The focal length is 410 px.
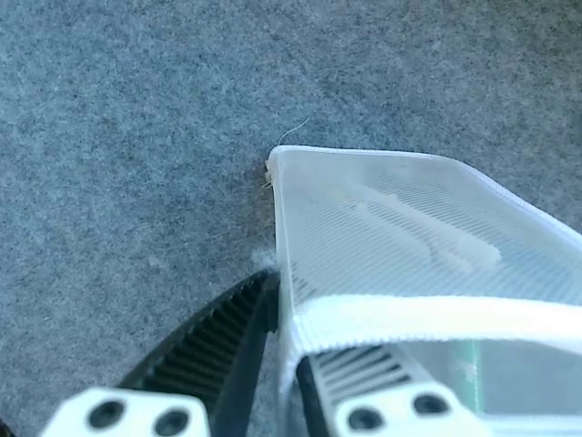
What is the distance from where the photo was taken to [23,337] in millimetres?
266

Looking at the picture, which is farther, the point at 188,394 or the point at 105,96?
the point at 105,96

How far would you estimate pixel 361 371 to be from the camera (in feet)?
0.281

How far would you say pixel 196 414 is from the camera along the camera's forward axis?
7.2 centimetres

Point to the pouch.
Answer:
[400, 228]

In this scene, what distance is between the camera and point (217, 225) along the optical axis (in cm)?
28.1

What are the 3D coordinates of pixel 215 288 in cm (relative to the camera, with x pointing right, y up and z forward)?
(-5.0, -4.4, 27.4)

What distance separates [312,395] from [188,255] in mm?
205

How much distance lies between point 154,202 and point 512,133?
0.260 meters

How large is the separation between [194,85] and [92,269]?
0.478ft

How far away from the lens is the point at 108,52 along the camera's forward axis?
0.977 ft

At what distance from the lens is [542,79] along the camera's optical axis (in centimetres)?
30.1

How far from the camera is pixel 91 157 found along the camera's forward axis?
0.936ft

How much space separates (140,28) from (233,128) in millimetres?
102

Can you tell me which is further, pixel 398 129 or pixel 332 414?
pixel 398 129

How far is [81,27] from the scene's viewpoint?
30.0 cm

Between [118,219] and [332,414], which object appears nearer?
[332,414]

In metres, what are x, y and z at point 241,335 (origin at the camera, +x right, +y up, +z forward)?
(-0.012, -0.028, 0.102)
